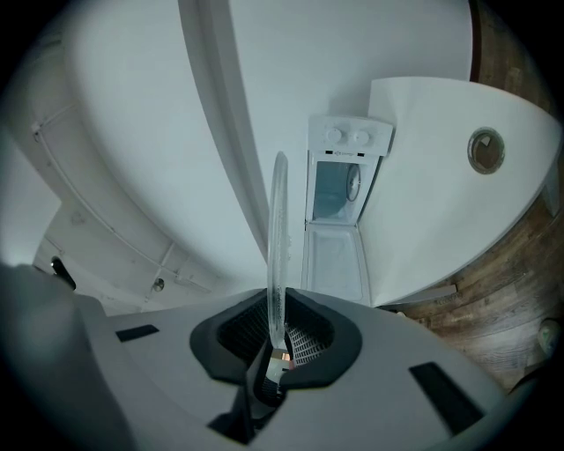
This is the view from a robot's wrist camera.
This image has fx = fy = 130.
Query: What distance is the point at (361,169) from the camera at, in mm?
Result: 452 millimeters
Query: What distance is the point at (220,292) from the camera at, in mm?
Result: 2874 millimeters
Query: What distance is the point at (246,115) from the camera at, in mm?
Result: 588 millimeters
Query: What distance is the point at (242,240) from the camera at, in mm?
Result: 1343 millimeters
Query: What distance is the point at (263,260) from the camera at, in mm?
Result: 1654 millimeters
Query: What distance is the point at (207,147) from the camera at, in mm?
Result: 612 millimeters
